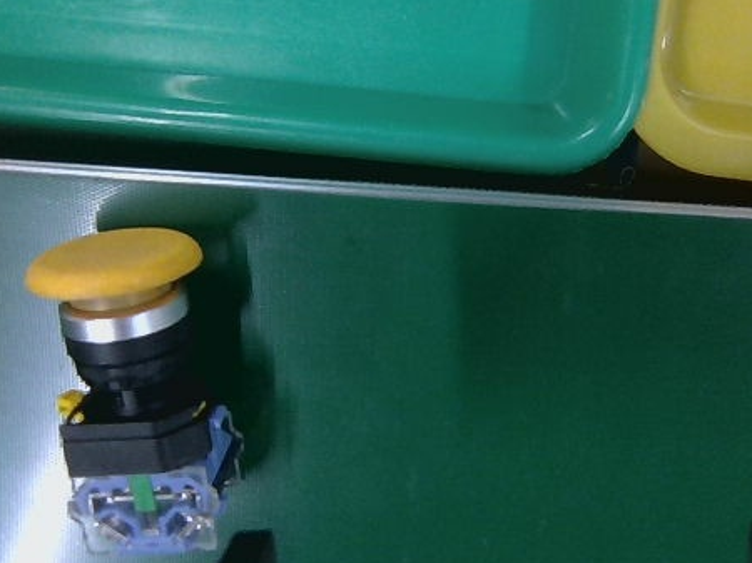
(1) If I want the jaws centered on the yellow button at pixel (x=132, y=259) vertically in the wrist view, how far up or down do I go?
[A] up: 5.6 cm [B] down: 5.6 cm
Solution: A
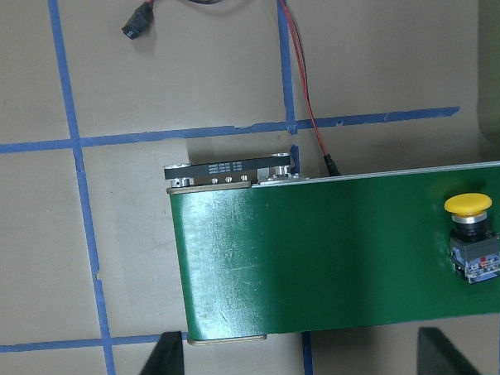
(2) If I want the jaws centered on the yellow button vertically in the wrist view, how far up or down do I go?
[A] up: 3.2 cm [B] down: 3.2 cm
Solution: A
